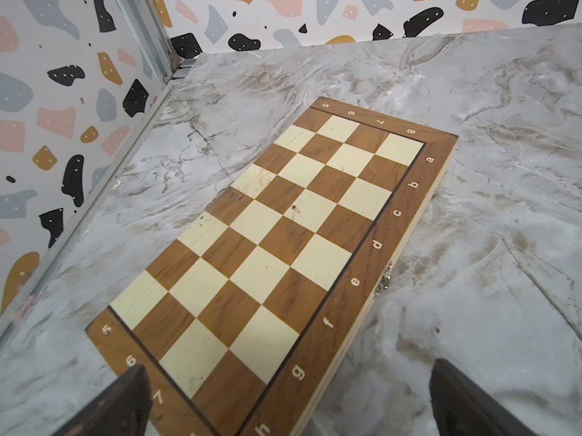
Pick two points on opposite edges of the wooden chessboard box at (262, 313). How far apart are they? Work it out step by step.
Real span: about 23.9 cm
Edge pixels: (153, 424), (443, 132)
Apparent span = sqrt((443 - 153)^2 + (424 - 132)^2) = 412 px
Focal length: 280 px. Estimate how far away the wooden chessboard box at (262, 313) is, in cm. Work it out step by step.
Depth = focal length * real span / apparent span = 280 * 23.9 / 412 = 16.2 cm
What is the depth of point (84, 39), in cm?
33.0
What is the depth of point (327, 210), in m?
0.178
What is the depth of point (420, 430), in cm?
13.3
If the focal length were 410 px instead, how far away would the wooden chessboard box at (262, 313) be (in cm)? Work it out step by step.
Depth = focal length * real span / apparent span = 410 * 23.9 / 412 = 23.8 cm
